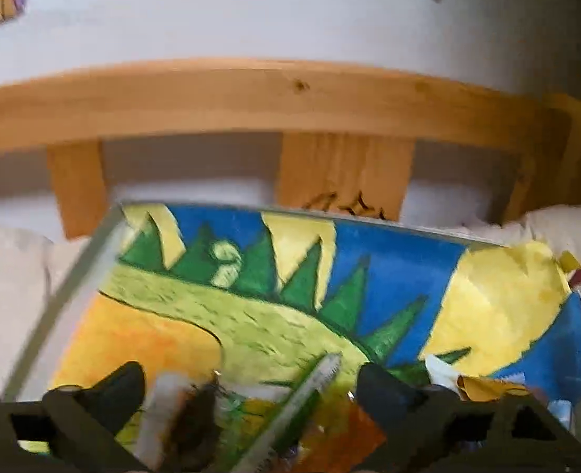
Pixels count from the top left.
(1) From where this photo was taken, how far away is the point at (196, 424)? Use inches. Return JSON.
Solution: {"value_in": 7.0}
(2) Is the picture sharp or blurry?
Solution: Somewhat blurry
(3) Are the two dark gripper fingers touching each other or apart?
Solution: The gripper fingers are apart, with a gap between them.
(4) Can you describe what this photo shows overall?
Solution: A shallow container or board with a grey edge and a colourful blue, green, yellow and orange surface holds a jumble of small items near the bottom of the view. Behind it is a wooden rail with upright posts against a pale wall. Two dark gripper fingers reach in from the bottom edge.
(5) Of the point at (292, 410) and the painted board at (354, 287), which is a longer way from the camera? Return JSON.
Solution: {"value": "painted board"}
